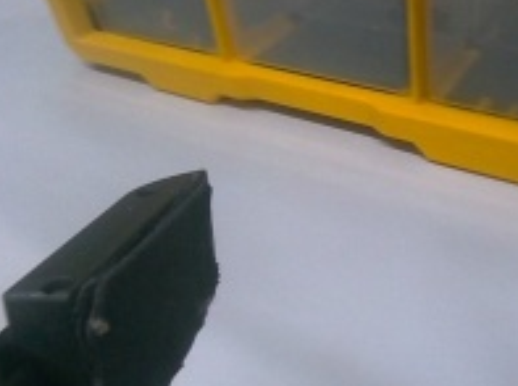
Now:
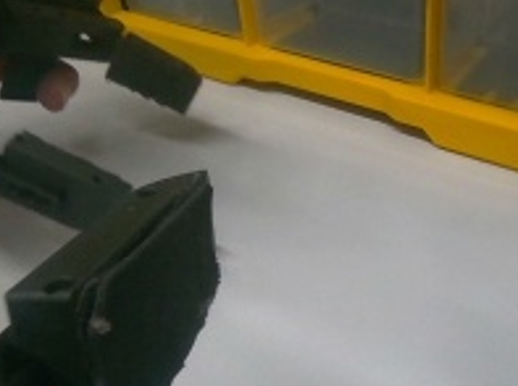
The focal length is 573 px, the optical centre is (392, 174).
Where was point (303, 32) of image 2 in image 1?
[282, 45]
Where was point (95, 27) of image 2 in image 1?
moved
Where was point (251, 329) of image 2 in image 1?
[232, 382]
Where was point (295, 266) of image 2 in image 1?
[280, 306]
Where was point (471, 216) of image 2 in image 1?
[470, 238]
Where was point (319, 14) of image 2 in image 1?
[297, 25]
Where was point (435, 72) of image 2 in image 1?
[422, 82]
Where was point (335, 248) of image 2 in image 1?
[323, 282]
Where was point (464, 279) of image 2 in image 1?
[463, 312]
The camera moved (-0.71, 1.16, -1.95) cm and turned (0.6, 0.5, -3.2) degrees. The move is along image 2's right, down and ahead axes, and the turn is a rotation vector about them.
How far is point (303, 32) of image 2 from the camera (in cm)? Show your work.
Match in image 1: (282, 45)
Lens distortion: small
Corrected for the turn = (282, 45) rotated by (-0.6, -0.5, 3.2) degrees = (284, 45)
Shift in x = 284 - 303 = -19 px
Pixels from centre = 284 - 392 = -108 px
Depth = (focal length * move right - pixels from centre * move ahead) / shift = (573 * (-0.71) - (-108) * (-1.95)) / (-19) = (-406.83 - 210.6) / (-19) = -617.43 / (-19) = 32.5 cm
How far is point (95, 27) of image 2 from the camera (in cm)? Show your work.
Match in image 1: it moved, so can't triangulate
Depth ≈ 25.0 cm
